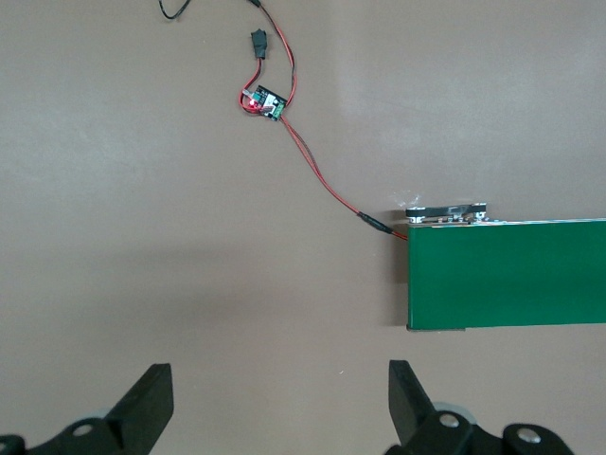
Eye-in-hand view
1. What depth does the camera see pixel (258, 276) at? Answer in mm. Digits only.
594
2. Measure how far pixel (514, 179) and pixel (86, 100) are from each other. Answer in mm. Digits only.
670
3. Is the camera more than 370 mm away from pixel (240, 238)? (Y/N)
Y
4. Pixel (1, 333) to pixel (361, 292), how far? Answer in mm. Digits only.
612
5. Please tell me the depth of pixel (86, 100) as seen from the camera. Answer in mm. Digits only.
560
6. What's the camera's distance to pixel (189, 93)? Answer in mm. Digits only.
555
